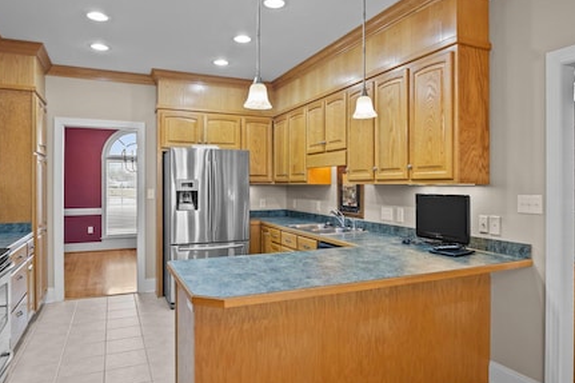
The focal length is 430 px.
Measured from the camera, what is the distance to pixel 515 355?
2551 mm

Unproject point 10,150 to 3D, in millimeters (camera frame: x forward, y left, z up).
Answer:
(4070, 2576, 385)

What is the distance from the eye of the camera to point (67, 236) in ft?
27.9

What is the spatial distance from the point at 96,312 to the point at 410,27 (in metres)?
4.04

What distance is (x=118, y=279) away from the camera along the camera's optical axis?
611 cm

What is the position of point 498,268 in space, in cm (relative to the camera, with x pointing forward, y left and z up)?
(235, -119, -44)

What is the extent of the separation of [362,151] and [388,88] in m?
0.59

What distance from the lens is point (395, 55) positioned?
3074 millimetres

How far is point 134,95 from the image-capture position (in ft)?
17.0

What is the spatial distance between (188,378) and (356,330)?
2.89 feet

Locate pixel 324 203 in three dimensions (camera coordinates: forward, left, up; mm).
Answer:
(4928, -439, -139)

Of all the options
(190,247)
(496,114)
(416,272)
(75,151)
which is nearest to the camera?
(416,272)

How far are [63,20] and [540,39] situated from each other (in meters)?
3.47

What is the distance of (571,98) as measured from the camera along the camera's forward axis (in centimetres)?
232

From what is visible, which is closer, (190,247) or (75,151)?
(190,247)

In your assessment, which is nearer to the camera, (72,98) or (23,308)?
(23,308)

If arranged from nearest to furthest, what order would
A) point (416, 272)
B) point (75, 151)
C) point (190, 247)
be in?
point (416, 272) < point (190, 247) < point (75, 151)

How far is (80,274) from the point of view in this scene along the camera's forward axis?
21.4 feet

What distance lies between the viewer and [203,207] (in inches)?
185

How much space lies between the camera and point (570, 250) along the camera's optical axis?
235cm

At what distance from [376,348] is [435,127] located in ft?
4.66

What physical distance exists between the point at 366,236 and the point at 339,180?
1078 millimetres
